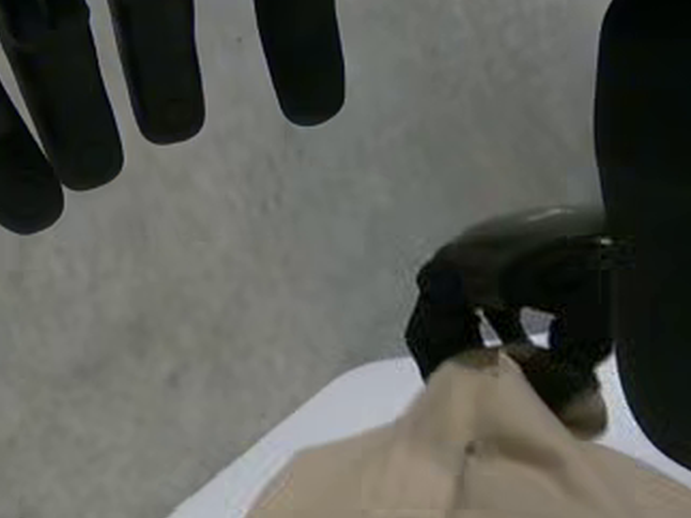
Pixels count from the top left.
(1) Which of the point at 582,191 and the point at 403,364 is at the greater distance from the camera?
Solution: the point at 582,191
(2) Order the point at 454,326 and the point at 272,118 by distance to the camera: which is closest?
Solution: the point at 454,326
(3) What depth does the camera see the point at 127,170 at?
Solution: around 81.0 cm
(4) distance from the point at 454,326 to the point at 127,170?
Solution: around 46.2 cm
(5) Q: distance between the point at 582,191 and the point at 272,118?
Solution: around 77.5 cm
